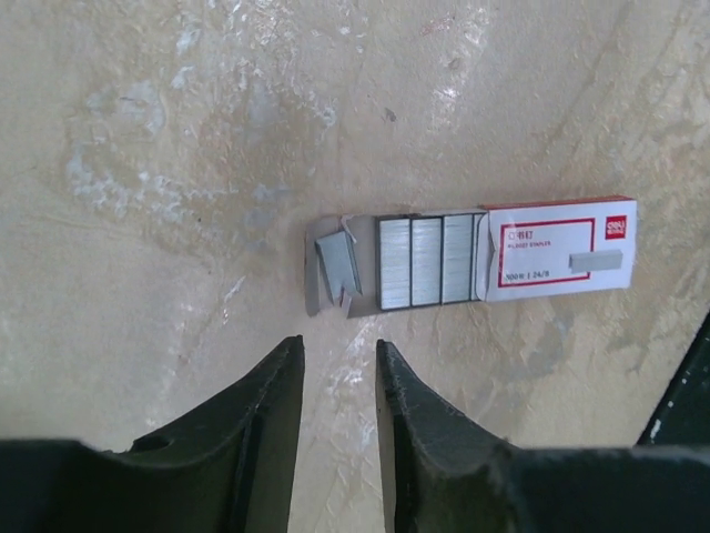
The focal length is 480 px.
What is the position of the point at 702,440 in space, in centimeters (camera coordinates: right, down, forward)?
(19.2, 9.6, 25.5)

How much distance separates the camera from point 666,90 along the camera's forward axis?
19.9 centimetres

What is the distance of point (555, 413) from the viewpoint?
23.6cm

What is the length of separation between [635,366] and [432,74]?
6.99 inches

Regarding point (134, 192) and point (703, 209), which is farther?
point (703, 209)

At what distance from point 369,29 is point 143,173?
3.76 inches

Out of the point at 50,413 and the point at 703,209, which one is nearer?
the point at 50,413

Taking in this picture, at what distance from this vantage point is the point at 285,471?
0.106 m

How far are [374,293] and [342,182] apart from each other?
48 millimetres

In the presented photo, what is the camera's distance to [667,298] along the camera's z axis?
0.230m

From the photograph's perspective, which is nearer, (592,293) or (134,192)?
(134,192)

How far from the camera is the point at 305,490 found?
0.719ft

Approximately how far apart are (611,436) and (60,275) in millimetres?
269

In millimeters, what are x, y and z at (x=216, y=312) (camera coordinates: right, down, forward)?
(-54, 18, 188)

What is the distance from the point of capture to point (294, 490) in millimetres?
218

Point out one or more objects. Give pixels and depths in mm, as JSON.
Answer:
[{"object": "staples", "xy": [395, 263], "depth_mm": 189}]

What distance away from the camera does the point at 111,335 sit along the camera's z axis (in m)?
0.183

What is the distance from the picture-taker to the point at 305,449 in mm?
213
